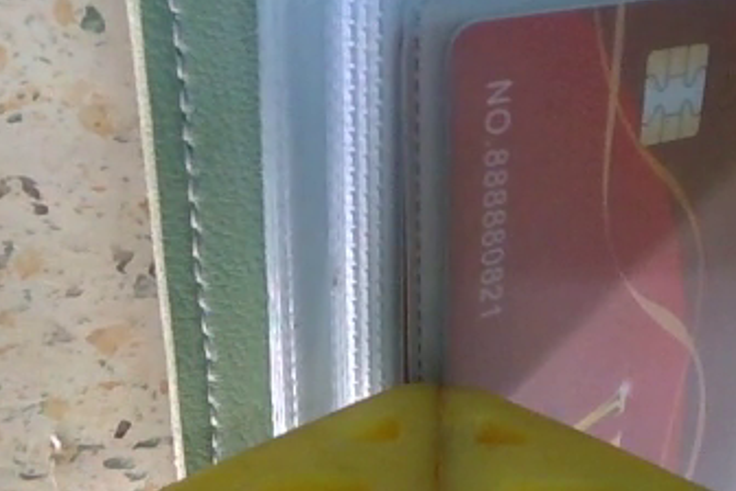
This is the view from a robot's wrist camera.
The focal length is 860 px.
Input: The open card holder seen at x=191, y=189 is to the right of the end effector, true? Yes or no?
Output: no
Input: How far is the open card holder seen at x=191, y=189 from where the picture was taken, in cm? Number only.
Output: 8.5
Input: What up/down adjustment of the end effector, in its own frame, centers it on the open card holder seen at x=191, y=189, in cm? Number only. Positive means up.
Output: 2.8
